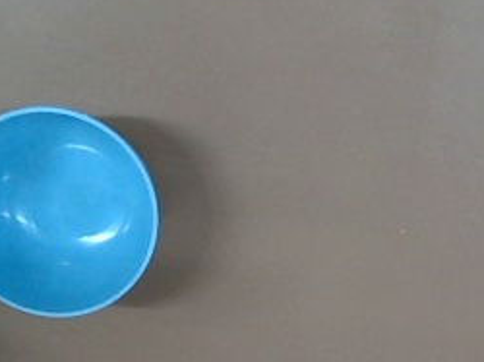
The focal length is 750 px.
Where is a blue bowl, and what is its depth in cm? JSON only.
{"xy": [47, 196], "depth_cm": 51.1}
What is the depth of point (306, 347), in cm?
54.0
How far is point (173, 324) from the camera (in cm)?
53.8
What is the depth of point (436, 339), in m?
0.537
